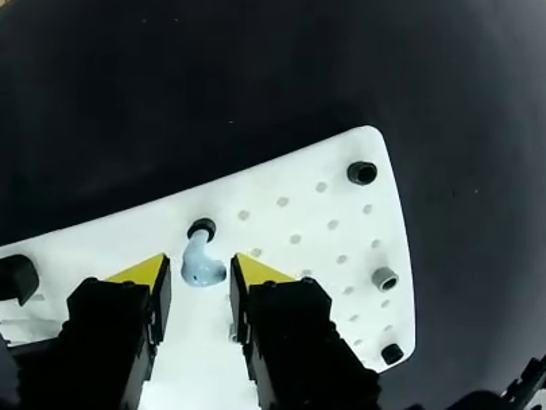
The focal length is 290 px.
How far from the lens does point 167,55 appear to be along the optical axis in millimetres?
126

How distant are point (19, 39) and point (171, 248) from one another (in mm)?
179

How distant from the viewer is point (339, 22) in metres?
0.13

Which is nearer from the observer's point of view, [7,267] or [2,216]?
[7,267]

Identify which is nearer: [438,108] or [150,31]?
[150,31]

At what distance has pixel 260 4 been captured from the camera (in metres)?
0.13

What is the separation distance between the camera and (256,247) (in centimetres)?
13.9

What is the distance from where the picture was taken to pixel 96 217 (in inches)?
5.39

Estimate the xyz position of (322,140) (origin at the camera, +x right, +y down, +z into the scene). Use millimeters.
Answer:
(25, -30, 134)

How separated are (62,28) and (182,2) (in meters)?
0.08

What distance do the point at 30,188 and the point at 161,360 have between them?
0.444 ft

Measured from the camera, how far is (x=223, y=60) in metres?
0.13

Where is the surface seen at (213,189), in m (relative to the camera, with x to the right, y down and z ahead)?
(-0.028, -0.007, 0.132)

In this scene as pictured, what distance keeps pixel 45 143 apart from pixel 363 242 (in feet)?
0.62

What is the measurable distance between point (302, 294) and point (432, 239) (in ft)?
0.36

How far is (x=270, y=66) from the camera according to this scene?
0.13 m

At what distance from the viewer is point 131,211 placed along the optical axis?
0.428 feet

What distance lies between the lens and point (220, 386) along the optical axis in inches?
6.00

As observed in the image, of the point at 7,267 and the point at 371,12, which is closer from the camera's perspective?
the point at 7,267

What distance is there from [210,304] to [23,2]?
24.5 centimetres

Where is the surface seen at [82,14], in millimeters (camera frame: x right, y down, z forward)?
(-111, -114, 115)
